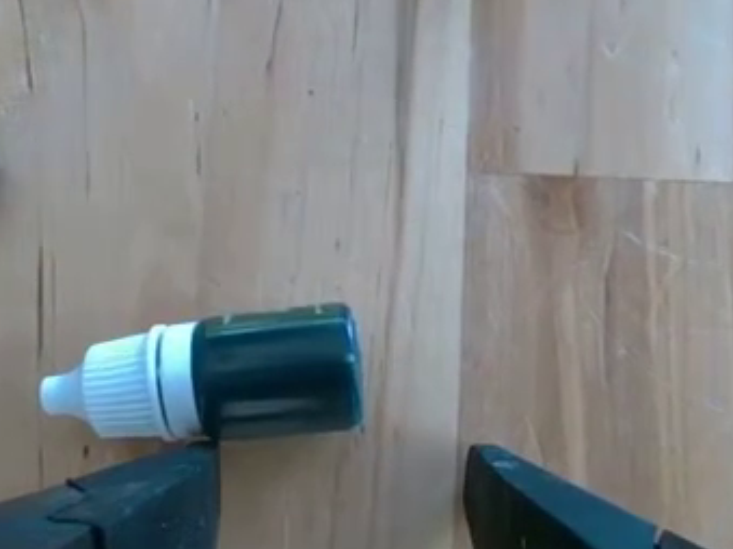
How far laterally do the gripper fingers have to travel to be aligned with the dark bottle located at (x=219, y=377)?
A: left 0.02 m B: right 0.02 m
A: left 0.02 m
Would the jaws have to travel up or down in the wrist-cam image to be aimed directly at the dark bottle located at (x=219, y=377)?
A: down B: up
B: up
